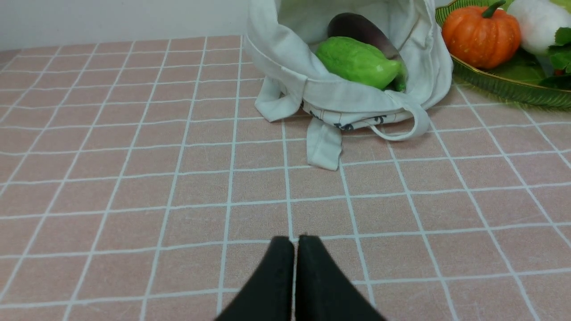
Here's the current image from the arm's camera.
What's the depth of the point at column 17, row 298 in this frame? ~262 millimetres
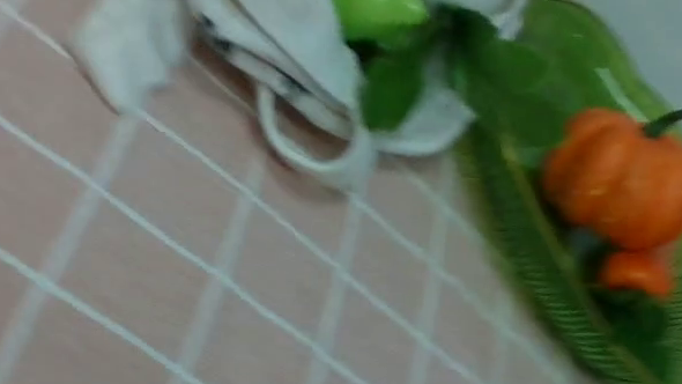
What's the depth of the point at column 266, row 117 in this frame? ~366 millimetres
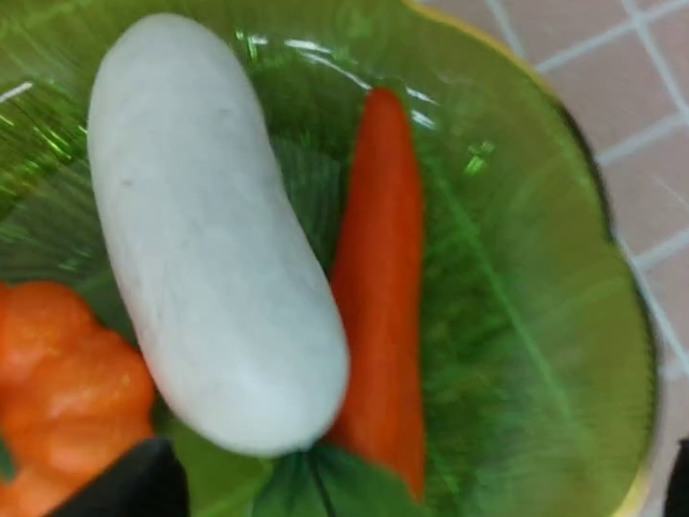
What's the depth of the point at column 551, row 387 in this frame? ~290 millimetres
